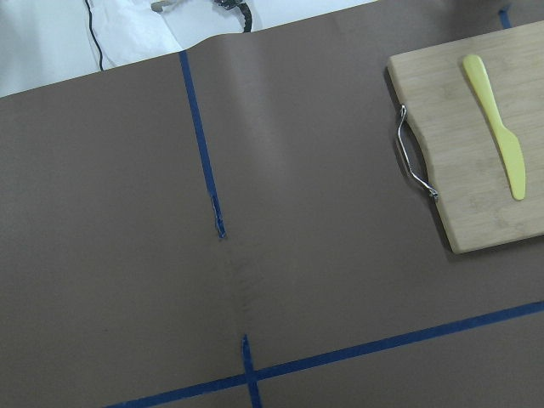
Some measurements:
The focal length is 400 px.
camera depth of point <186, 92> = 50 cm
3D distance between point <450, 155> and point <268, 257> = 23 cm
point <268, 257> camera distance = 43 cm
